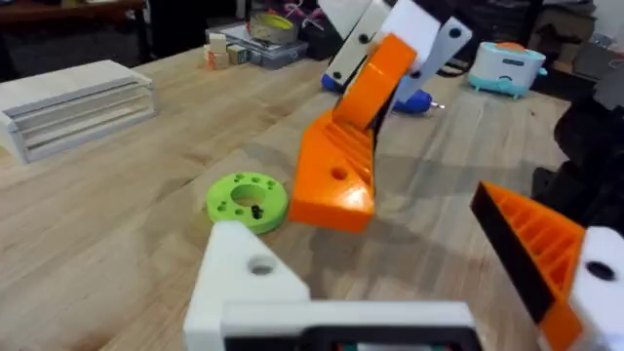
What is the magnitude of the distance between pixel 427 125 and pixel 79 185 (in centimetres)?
52.9

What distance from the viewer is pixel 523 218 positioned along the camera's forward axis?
140 mm

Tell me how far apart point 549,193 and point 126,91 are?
584mm

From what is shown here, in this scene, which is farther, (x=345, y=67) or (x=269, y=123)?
(x=269, y=123)

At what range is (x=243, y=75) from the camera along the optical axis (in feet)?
2.285

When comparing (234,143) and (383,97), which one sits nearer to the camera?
(383,97)

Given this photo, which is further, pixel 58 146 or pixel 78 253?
pixel 58 146

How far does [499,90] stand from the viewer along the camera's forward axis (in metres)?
0.777

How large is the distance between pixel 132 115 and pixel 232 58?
0.928 feet

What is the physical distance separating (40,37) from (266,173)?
11.241 ft

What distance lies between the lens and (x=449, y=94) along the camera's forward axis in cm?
75.8

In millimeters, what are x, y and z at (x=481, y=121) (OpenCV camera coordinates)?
(325, -109, 670)

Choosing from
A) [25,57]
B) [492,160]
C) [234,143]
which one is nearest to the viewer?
[234,143]

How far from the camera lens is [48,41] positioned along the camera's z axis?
283.6 centimetres

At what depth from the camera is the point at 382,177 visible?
482mm

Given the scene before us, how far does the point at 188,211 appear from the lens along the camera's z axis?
0.387 meters

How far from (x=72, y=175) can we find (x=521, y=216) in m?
0.446

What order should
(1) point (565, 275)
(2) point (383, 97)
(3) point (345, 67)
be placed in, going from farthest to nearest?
1. (3) point (345, 67)
2. (2) point (383, 97)
3. (1) point (565, 275)

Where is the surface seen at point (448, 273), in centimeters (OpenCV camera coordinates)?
(14.3, 9.7, 36.4)

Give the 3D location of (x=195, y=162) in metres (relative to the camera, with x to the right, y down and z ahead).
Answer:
(-0.146, -0.021, 0.457)

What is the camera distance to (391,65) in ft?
0.623

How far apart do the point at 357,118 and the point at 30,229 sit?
1.110 ft

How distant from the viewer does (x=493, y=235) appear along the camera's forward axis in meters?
0.153
